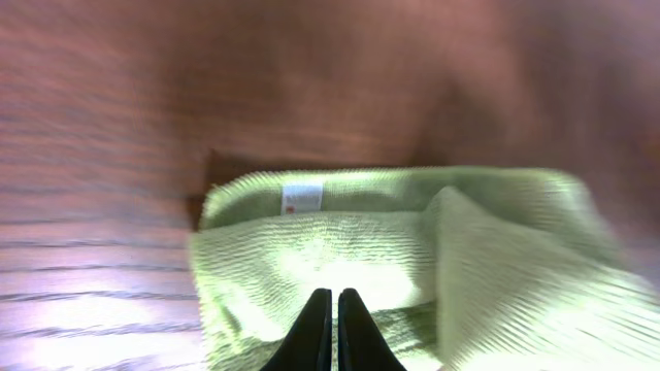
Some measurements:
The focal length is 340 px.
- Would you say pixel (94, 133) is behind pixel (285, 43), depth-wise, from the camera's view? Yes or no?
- No.
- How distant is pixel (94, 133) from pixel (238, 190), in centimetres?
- 5.9 cm.
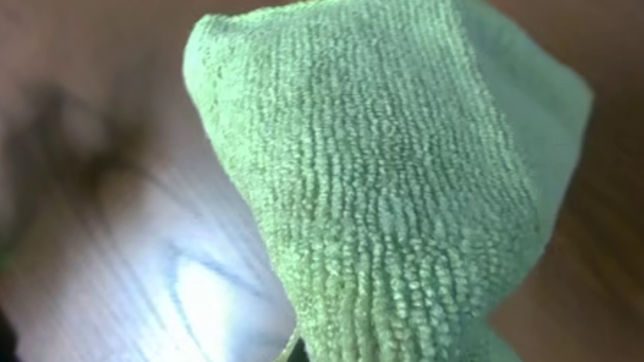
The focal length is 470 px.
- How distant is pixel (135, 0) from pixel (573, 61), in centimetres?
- 39.5 cm.
